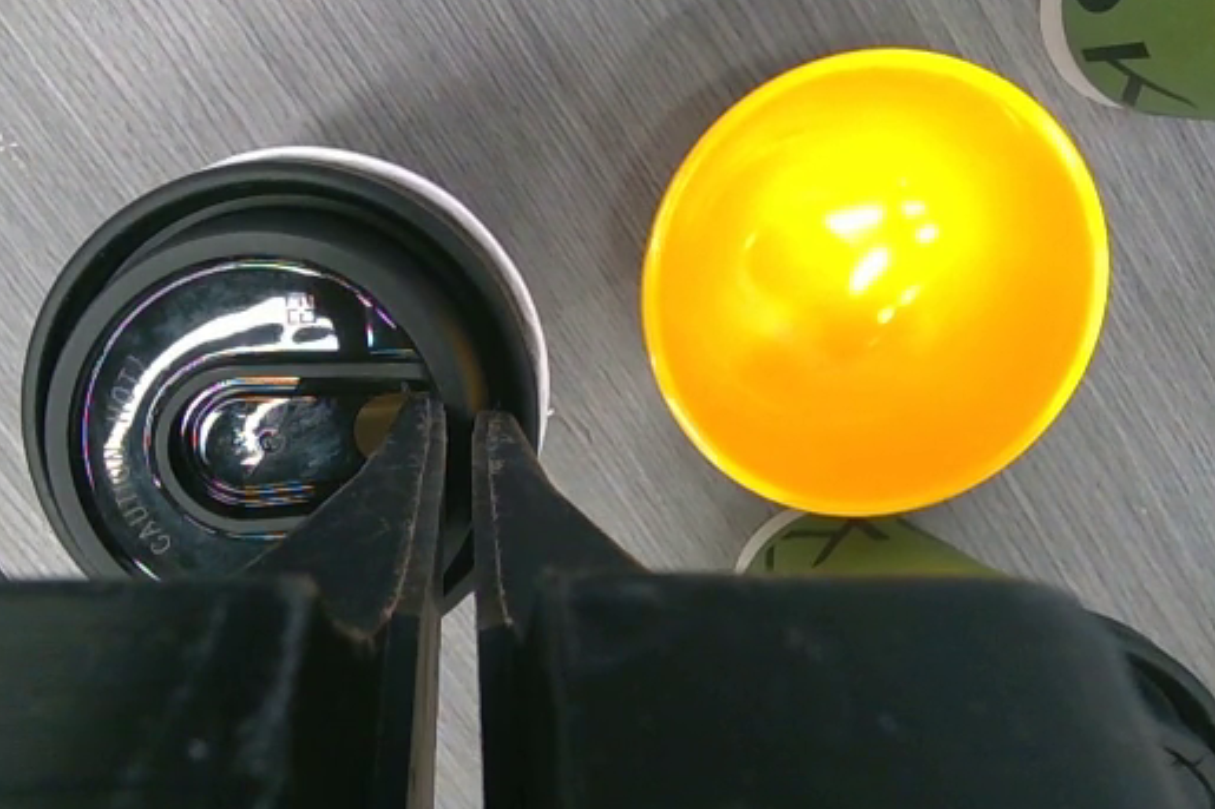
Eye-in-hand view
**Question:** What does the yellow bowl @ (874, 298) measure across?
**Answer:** 111 mm

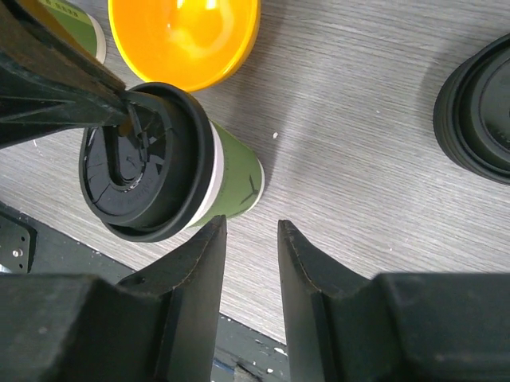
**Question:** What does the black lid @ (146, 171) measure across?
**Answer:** 78 mm

